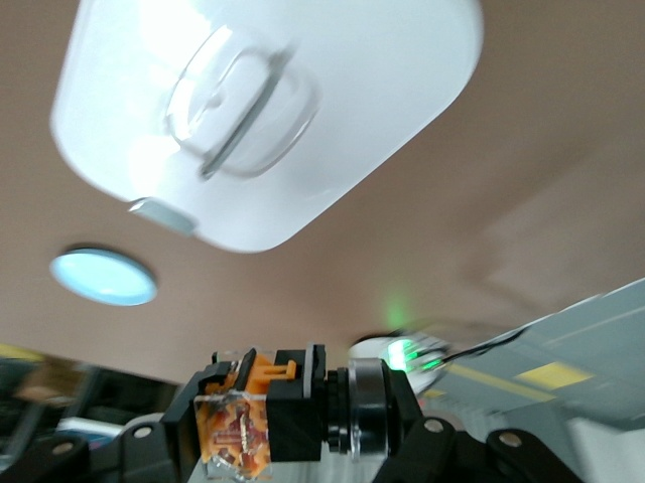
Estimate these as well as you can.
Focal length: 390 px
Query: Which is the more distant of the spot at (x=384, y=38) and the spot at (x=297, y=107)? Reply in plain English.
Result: The spot at (x=297, y=107) lies farther out.
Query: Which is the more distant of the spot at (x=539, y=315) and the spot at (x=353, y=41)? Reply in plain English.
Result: The spot at (x=539, y=315) lies farther out.
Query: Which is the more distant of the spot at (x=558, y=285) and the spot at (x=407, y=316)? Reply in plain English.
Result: The spot at (x=407, y=316) lies farther out.
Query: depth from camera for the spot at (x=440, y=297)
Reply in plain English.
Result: The camera is 77.6 cm from the spot at (x=440, y=297).
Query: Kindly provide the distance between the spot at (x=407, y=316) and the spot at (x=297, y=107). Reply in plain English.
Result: About 63.4 cm, straight-line.
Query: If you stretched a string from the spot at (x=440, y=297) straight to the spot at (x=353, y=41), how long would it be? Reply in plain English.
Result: Approximately 60.9 cm.
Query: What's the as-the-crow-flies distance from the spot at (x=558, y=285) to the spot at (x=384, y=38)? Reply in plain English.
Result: It's about 65.0 cm.
